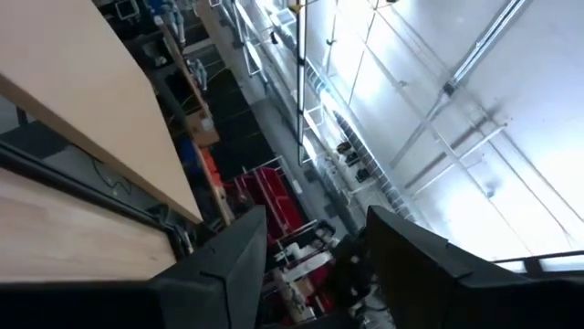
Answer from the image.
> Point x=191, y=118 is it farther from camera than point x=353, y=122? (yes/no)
no
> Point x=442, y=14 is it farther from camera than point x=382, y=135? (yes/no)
no
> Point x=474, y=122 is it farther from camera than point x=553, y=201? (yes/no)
yes
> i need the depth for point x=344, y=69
4.00m
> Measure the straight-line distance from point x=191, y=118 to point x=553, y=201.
3.21m
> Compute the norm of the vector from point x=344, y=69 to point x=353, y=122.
0.73m
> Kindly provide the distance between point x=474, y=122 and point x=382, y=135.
1.48m
